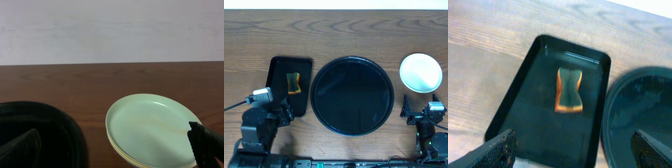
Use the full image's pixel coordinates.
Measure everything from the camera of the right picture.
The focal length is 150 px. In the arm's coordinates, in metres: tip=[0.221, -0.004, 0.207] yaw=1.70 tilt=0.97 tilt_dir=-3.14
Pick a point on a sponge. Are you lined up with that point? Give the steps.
Sponge: pixel (569, 90)
Going straight down, the gripper lands at: (552, 156)
Error right in the picture ≈ 0.023 m
Error up in the picture ≈ 0.124 m
Picture right, in the arm's axes = (cos(yaw), sin(yaw)) = (cos(1.70), sin(1.70)) = (-0.129, 0.992)
Picture up, in the arm's axes = (-sin(yaw), cos(yaw)) = (-0.992, -0.129)
Move = error right × picture right + error up × picture up = 0.023 × (-0.129, 0.992) + 0.124 × (-0.992, -0.129) = (-0.126, 0.007) m
New position = tip + move = (0.221, -0.004) + (-0.126, 0.007) = (0.095, 0.003) m
Distance to move = √((-0.126)² + 0.007²) = 0.126 m
Lined up (within 0.02 m)? 0.126 ≥ 0.02, so no
